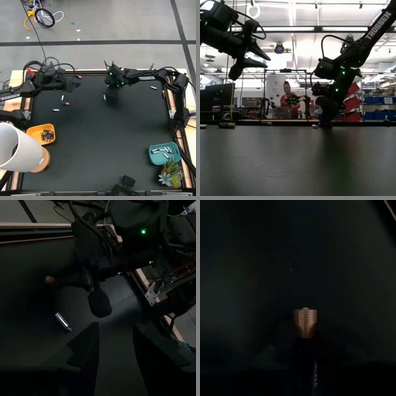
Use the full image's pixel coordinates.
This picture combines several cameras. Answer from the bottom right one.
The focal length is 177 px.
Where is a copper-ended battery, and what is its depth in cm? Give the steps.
Location: (304, 322)
Edges: (305, 307), (305, 338)
Span in the image = 338 - 307 = 31 px
Physical span ≈ 1.8 cm
Depth = focal length × physical span / span in the image = 177 × 1.8 / 31 = 10.3 cm
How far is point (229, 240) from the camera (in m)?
0.110
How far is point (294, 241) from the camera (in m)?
0.113
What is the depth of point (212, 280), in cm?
10.7
